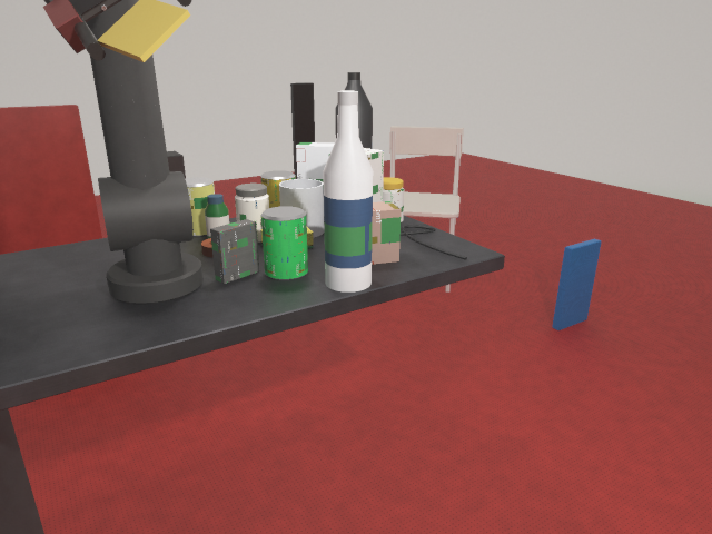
1. I'm trying to tell which is farther from the camera, the tile @ (144, 29) or the bottle @ (347, 204).
the bottle
2. Check whether the surface at (121, 114) lies at a greater depth than the surface at (395, 290). (Y/N)
N
3. Straight-line distance, the surface at (273, 415) to the tile @ (144, 29) in inches? Round it.
67 inches
4. how far away is the surface at (180, 261) from the camera in this shot
Answer in inches. Round it.
34 inches
5. Let me know the depth of the surface at (194, 204). Answer in inches. Round it.
42 inches
6. Which is nearer in depth, the surface at (135, 495) or the surface at (303, 166)?
the surface at (303, 166)
